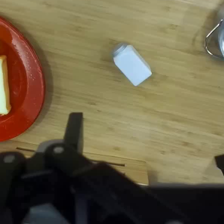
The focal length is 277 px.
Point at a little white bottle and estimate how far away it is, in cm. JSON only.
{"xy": [132, 65], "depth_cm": 44.7}
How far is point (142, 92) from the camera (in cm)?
51.0
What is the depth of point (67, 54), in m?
0.486
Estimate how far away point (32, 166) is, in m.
0.112
